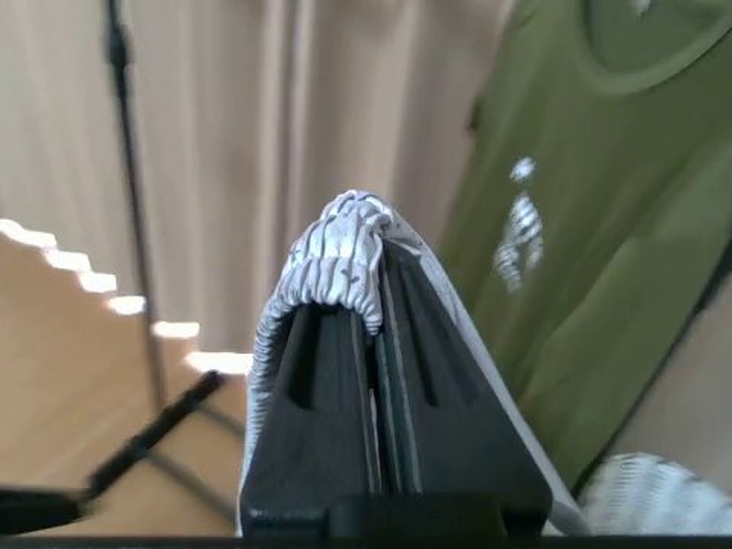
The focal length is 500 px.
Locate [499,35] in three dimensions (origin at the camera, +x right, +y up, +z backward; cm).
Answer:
(16.5, 29.7, -62.6)

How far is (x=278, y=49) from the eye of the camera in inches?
29.17

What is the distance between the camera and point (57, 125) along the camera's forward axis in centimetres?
94.2

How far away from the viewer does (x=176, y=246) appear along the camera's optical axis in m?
1.076

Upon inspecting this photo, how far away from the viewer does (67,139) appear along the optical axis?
95.9 cm

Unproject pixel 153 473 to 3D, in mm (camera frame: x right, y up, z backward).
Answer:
(-429, -402, -957)

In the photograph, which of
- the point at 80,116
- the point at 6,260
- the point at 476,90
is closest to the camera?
the point at 476,90

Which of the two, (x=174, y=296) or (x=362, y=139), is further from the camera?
(x=174, y=296)

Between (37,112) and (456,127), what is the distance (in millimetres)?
845

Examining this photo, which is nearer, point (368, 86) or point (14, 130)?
point (368, 86)

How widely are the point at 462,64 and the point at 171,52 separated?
0.501 metres

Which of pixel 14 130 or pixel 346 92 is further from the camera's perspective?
pixel 14 130

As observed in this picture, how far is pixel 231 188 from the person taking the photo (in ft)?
2.855

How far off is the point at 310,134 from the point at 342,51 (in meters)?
0.127

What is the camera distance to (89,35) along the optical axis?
793mm

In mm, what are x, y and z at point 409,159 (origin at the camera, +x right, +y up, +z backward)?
(64, 173, -750)

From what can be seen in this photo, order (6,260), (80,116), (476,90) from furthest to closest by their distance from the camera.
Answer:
(6,260) → (80,116) → (476,90)

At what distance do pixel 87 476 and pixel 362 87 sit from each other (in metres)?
0.895

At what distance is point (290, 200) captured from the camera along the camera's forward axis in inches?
34.35

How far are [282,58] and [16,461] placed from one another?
0.939 meters

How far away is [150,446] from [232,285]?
1.247 ft

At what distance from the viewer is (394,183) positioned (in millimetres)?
774

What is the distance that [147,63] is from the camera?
32.52 inches
